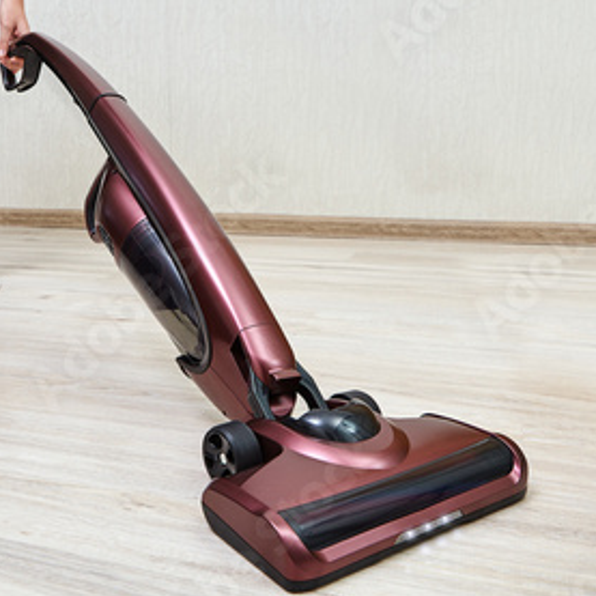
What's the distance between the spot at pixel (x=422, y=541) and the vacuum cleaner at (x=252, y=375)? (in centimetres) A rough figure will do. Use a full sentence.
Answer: The spot at pixel (x=422, y=541) and the vacuum cleaner at (x=252, y=375) sit about 28 centimetres from each other.
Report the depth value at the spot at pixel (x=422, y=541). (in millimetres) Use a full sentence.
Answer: Measured from the camera, the spot at pixel (x=422, y=541) is 1529 millimetres away.
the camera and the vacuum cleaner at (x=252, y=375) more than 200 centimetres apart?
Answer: Nope.
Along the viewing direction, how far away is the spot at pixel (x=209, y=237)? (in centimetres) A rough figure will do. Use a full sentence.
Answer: Relative to the camera, the spot at pixel (x=209, y=237) sits at a depth of 164 centimetres.
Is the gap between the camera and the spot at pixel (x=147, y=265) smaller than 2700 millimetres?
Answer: Yep.
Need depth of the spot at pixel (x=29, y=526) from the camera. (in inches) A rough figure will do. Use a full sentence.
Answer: The depth of the spot at pixel (x=29, y=526) is 63 inches.
